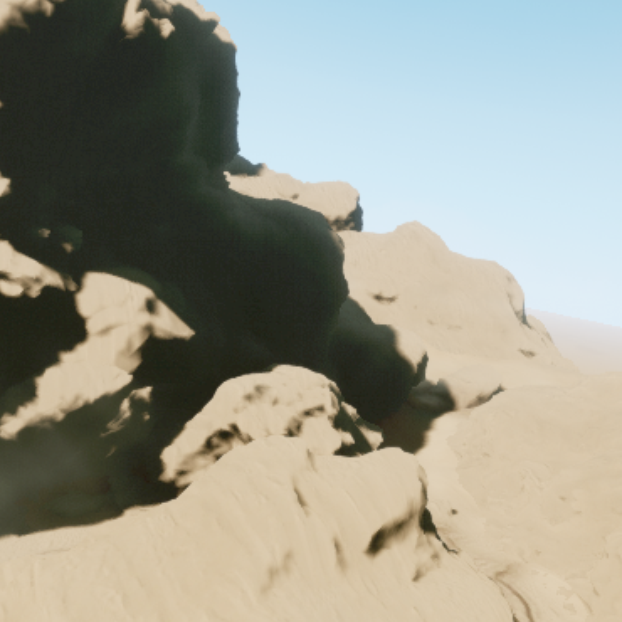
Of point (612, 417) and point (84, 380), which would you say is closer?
point (84, 380)

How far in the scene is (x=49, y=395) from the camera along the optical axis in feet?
135

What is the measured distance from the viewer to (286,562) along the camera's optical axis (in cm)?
2471

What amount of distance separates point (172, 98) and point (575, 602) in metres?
55.4

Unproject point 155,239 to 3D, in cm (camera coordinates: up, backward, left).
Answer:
(674, -5579, 1511)

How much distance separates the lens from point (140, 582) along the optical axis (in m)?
24.1

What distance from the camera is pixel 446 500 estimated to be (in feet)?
177

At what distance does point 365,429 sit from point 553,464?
67.6ft

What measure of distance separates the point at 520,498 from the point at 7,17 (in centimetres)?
5779

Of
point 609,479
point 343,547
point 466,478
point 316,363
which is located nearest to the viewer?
point 343,547

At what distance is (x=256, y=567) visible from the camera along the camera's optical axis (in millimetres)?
23331

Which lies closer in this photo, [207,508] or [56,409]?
[207,508]

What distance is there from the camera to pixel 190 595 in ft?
76.8

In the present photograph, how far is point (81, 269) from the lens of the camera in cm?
4834

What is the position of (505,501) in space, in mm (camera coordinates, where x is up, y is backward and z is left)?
(-18830, -49788, -19114)

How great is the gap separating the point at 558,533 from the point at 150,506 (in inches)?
1376

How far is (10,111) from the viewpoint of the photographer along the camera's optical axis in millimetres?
44489

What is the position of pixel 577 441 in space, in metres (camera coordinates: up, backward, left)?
(-13.06, -50.39, -26.59)

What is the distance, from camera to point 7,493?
41.6 meters

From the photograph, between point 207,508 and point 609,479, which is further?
point 609,479

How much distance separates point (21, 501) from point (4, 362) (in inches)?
433

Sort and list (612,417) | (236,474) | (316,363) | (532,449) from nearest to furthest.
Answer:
(236,474) < (612,417) < (532,449) < (316,363)

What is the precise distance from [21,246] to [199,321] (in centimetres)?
1582
